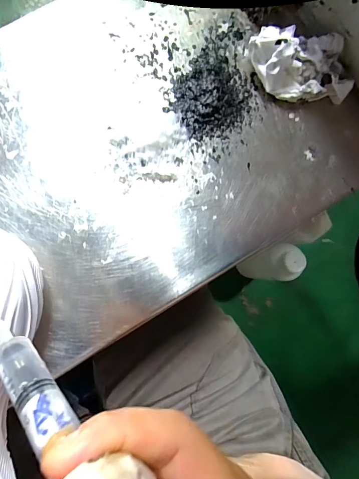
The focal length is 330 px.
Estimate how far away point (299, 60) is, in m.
0.217
